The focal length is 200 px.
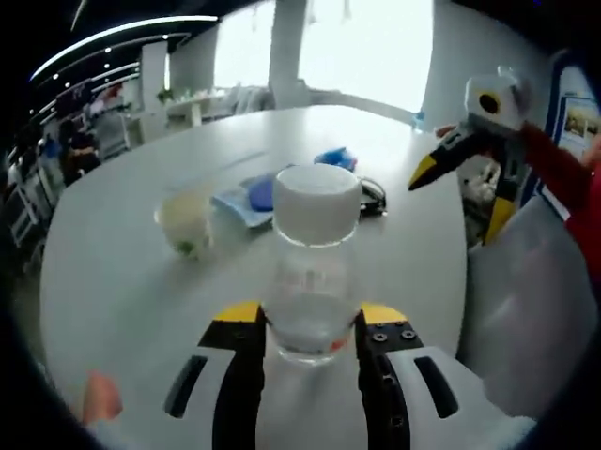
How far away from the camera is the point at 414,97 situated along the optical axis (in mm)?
1701

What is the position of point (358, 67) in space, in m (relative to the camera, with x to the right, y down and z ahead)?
(0.619, -1.892, 1.873)

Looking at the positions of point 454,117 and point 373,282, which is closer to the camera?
point 373,282

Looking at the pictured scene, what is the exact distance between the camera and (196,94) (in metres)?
2.429

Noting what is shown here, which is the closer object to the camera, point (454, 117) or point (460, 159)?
point (460, 159)

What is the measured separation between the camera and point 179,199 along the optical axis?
0.218 m

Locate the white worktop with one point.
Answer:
(122, 281)

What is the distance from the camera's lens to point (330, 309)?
0.271ft

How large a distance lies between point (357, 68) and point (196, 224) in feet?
8.665

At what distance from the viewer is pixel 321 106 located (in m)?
1.600

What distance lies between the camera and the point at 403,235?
1.043ft

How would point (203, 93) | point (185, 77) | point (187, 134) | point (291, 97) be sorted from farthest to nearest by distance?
1. point (185, 77)
2. point (203, 93)
3. point (291, 97)
4. point (187, 134)

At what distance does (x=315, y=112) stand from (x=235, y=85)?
6.215ft

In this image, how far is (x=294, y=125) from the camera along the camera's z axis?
2.823 ft

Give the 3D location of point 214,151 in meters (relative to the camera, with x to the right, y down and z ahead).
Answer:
(-0.290, -0.215, 0.542)

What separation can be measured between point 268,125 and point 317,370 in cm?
92.1

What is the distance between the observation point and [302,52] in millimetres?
2083

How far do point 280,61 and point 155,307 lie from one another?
335.1 cm
